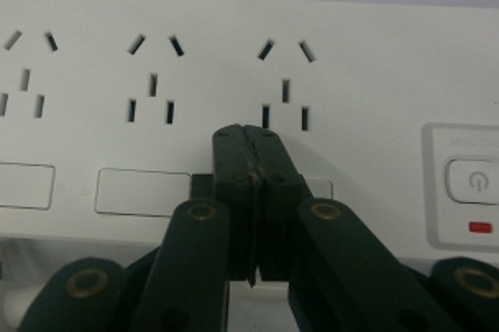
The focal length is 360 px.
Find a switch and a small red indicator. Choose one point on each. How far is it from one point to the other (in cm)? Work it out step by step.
Switch: pixel (478, 184), depth ≈ 10.7 cm
Small red indicator: pixel (478, 227), depth ≈ 10.5 cm
Gap in the image plane ≈ 1.3 cm
Depth gap = 10.7 − 10.5 = 0.2 cm
Total distance = √(gap in the image plane² + depth gap²) = √(1.3² + 0.2²) = 1.3 cm
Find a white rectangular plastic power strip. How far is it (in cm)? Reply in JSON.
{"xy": [63, 97], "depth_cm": 11.9}
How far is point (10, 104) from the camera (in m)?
0.12
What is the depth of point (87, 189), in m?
0.11
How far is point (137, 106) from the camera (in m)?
0.12
